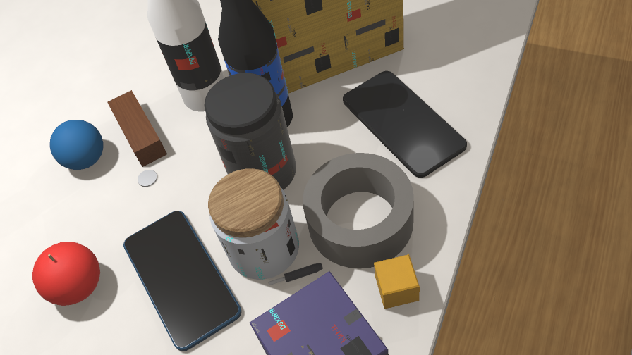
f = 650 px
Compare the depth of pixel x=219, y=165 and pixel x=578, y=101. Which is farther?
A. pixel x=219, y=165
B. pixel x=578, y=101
B
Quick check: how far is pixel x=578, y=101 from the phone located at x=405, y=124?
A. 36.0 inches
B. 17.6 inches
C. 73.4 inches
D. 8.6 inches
A
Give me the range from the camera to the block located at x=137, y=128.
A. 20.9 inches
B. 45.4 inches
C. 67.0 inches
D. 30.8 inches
D
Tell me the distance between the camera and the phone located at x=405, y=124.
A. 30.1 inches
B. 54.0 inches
A
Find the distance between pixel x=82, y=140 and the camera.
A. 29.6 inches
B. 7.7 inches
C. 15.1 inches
A
